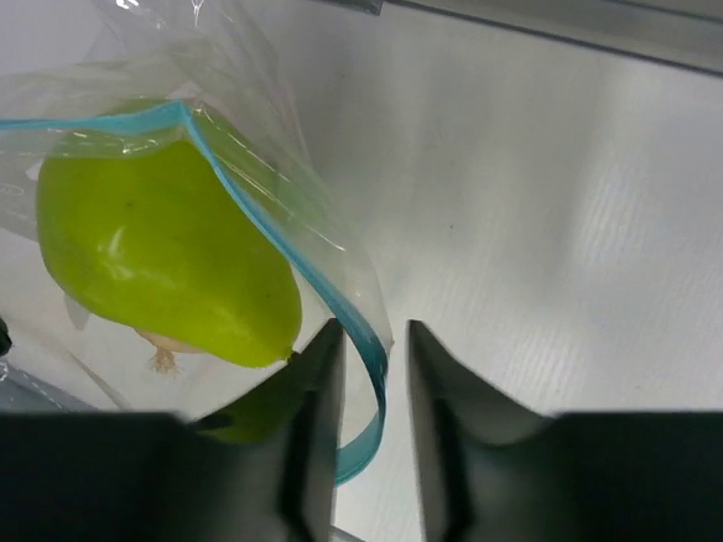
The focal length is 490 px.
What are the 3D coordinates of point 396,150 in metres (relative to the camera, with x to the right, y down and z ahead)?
(0.018, -0.062, 0.248)

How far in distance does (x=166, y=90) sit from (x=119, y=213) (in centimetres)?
17.6

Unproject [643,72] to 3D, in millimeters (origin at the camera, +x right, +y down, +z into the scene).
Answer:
(120, -85, 200)

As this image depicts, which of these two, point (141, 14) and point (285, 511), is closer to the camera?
point (285, 511)

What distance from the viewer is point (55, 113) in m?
0.315

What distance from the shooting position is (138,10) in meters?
0.287

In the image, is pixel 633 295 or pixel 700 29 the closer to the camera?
pixel 700 29

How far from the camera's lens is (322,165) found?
265 millimetres

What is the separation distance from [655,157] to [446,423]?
0.189 meters

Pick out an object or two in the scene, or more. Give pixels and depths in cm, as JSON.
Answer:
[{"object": "green pear", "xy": [152, 245], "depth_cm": 13.5}]

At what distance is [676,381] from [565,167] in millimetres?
114

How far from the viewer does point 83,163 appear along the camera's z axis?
0.443 ft

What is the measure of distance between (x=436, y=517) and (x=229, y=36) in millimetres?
271

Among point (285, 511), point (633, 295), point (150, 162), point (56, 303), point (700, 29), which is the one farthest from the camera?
point (56, 303)

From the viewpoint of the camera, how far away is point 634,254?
21.7cm

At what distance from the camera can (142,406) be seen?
1.194 feet

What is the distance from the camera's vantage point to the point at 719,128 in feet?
0.637

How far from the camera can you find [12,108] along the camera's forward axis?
0.337 metres
